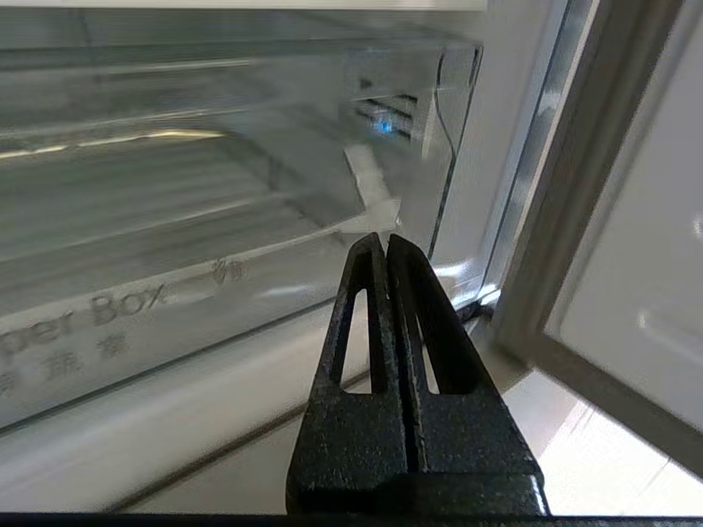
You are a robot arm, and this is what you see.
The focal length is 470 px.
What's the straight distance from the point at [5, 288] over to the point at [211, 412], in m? 0.118 metres.
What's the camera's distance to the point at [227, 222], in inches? 8.2 inches.
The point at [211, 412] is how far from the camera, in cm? 24.4 centimetres.
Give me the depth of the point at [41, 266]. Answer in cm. 16.5 centimetres.
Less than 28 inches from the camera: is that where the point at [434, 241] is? Yes.
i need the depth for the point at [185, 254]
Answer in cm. 19.9 centimetres.
